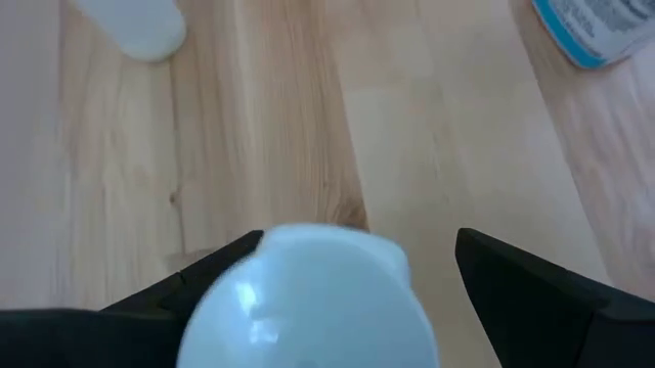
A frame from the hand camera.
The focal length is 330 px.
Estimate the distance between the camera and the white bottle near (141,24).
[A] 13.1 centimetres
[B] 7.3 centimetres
[A] 13.1 centimetres
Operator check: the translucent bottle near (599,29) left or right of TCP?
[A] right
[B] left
[A] right
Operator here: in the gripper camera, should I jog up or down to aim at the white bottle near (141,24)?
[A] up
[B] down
[A] up
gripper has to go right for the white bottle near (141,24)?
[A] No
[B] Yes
[A] No
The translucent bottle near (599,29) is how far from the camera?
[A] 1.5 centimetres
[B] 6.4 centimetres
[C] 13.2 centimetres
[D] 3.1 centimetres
[C] 13.2 centimetres
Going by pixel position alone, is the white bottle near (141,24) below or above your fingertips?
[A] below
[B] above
[B] above
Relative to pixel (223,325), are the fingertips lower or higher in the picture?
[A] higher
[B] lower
[A] higher
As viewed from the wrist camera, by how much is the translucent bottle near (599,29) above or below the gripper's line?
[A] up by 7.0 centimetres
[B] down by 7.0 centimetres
[A] up by 7.0 centimetres
